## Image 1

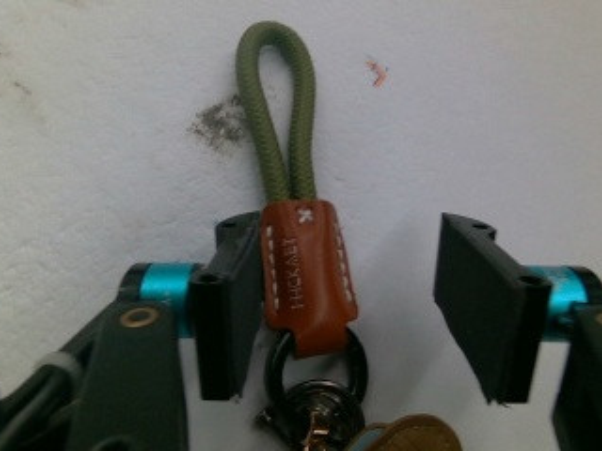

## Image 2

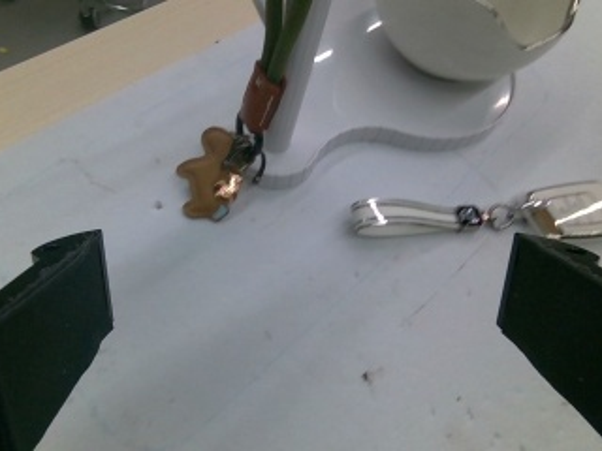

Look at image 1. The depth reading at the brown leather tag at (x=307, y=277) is 10.3 centimetres.
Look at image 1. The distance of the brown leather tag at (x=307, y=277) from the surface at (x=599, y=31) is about 16.5 centimetres.
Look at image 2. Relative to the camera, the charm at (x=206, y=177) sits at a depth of 24.4 centimetres.
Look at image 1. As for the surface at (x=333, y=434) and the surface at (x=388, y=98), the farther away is the surface at (x=388, y=98).
